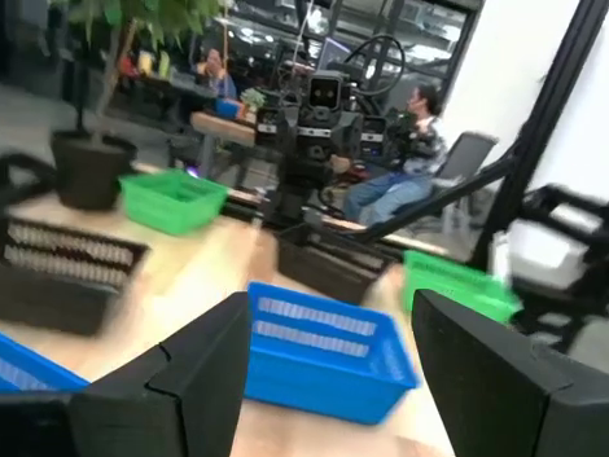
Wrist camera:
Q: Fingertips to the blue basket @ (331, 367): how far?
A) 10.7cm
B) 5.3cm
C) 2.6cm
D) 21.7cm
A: D
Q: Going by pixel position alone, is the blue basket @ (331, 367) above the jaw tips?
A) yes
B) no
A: B
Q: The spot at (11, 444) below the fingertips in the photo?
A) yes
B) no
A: A
